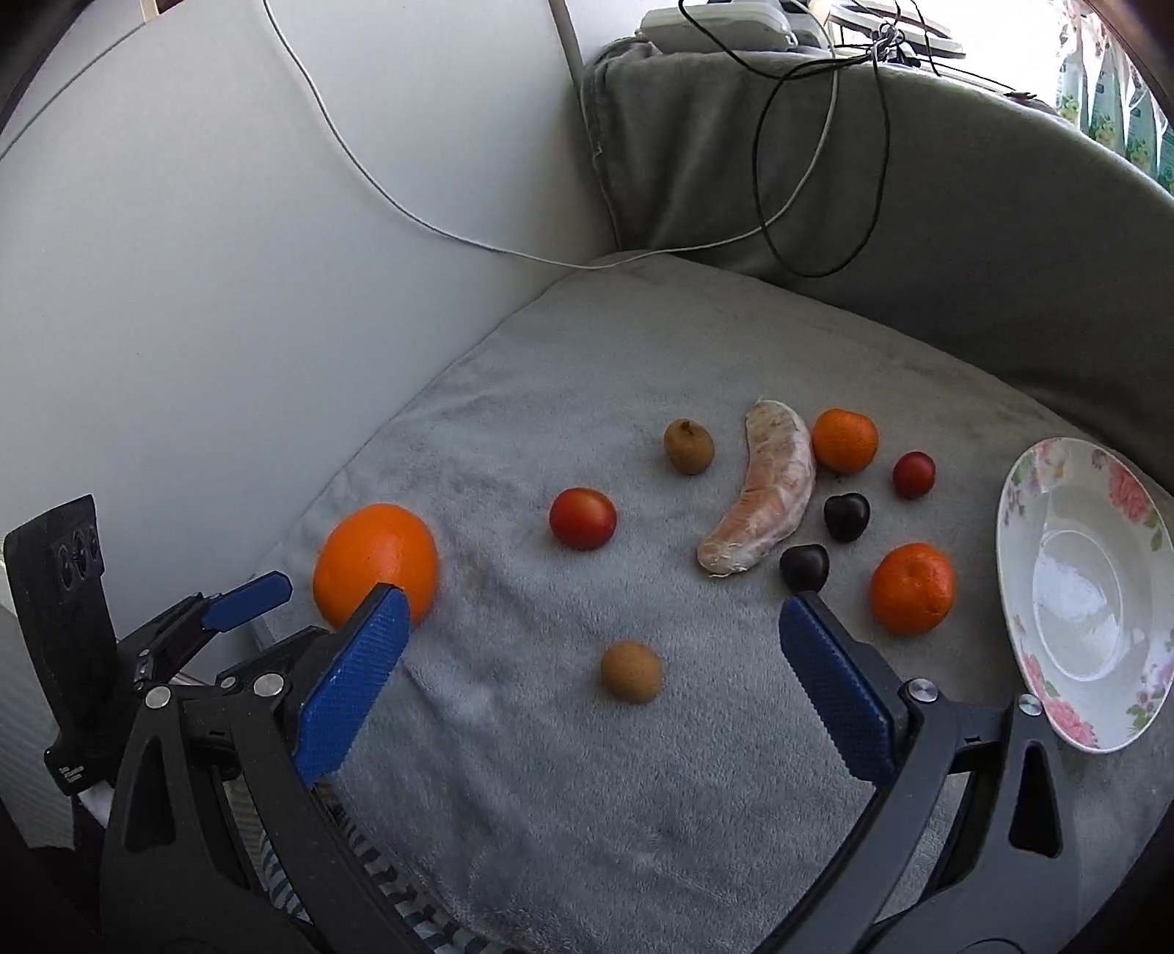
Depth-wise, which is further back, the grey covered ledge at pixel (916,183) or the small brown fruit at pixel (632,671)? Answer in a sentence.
As for the grey covered ledge at pixel (916,183) and the small brown fruit at pixel (632,671), the farther away is the grey covered ledge.

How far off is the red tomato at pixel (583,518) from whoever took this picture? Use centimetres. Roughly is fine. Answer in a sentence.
The depth of the red tomato at pixel (583,518) is 22 centimetres.

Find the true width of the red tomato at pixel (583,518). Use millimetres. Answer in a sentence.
Measured across, the red tomato at pixel (583,518) comes to 34 millimetres.

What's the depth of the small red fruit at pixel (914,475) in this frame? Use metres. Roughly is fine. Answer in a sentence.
The range from the camera to the small red fruit at pixel (914,475) is 0.19 metres.

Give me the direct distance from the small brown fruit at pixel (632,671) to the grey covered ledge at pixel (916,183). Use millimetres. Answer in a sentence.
The estimated distance from the grey covered ledge at pixel (916,183) to the small brown fruit at pixel (632,671) is 336 millimetres.

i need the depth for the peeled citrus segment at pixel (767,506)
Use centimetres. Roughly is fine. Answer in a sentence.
The distance between the lens and the peeled citrus segment at pixel (767,506) is 20 centimetres.

